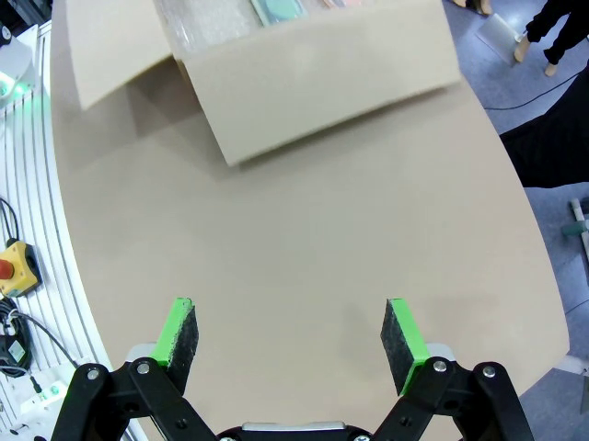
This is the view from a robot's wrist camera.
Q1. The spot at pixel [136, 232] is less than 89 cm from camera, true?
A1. yes

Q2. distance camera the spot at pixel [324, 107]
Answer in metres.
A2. roughly 0.346 m

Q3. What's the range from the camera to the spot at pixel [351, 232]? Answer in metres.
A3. roughly 0.378 m

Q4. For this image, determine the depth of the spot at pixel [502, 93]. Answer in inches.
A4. roughly 55.8 in

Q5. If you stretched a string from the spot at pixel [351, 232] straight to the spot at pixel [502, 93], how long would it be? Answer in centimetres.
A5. roughly 162.9 cm

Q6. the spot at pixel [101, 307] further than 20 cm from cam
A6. yes

